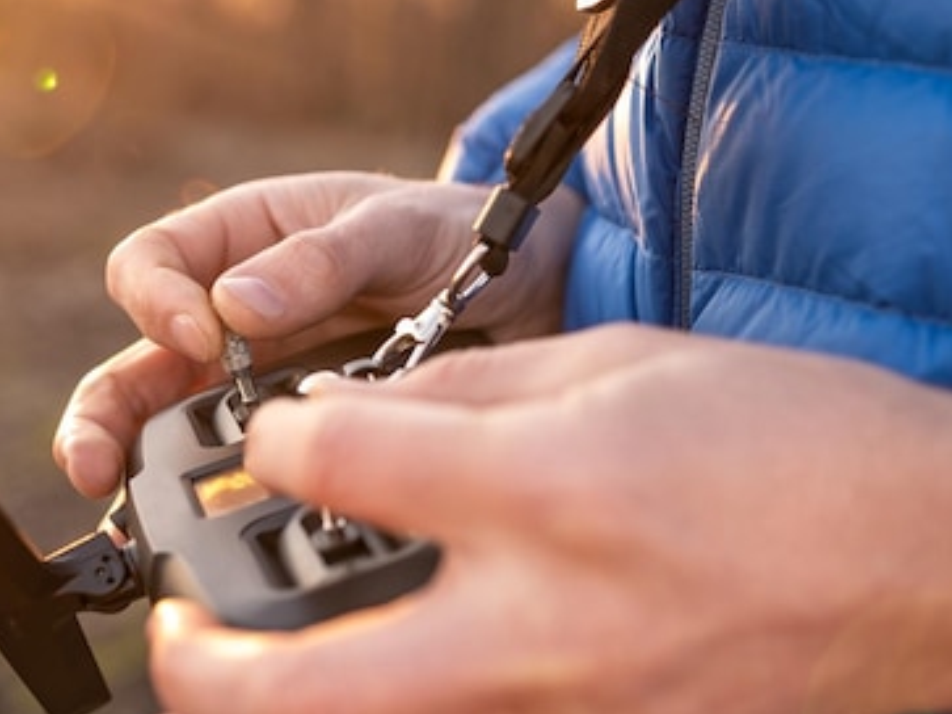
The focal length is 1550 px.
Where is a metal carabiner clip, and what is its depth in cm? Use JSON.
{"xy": [428, 321], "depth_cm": 37.9}
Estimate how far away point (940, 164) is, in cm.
30.6
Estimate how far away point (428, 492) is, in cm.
25.5
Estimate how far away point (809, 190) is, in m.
0.326
